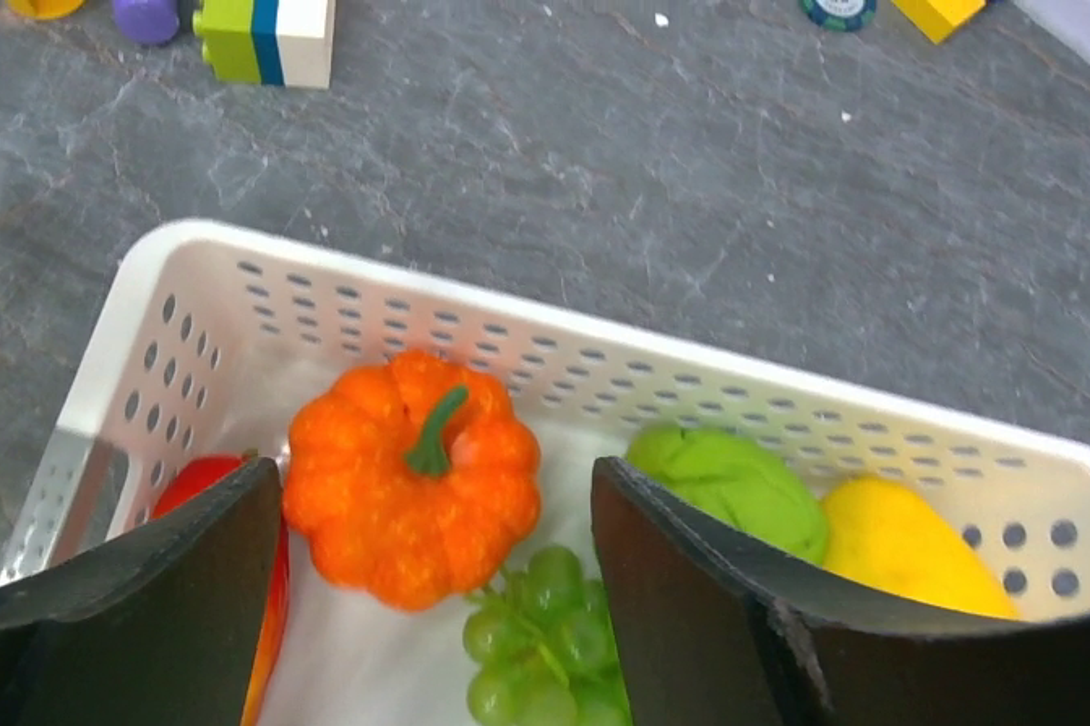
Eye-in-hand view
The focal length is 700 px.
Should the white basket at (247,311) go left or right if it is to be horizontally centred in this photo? right
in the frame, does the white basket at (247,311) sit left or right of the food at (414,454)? left
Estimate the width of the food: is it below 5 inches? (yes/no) yes
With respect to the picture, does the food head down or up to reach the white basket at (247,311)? up
